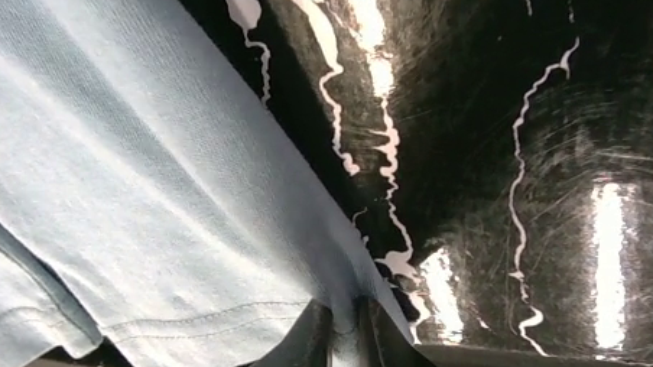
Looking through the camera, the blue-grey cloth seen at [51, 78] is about 12 cm away.
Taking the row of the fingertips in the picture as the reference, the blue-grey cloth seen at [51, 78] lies above it.
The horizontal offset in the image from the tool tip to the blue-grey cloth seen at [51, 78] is 6 cm to the left.
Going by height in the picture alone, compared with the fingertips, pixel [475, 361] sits lower.
